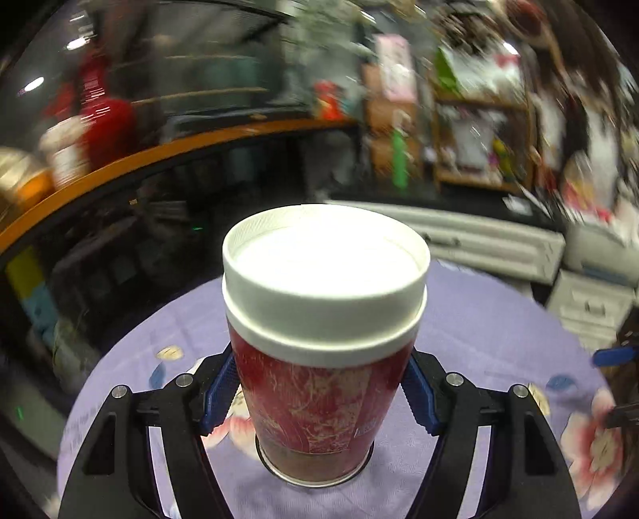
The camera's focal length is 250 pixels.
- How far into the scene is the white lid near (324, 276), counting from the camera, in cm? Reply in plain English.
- The depth is 6.0 cm.
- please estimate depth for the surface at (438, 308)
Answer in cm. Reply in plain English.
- The camera is 31.7 cm from the surface at (438, 308).
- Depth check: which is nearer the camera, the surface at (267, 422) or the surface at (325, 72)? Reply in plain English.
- The nearer one is the surface at (267, 422).
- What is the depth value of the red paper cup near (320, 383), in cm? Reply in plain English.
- 6.5 cm.
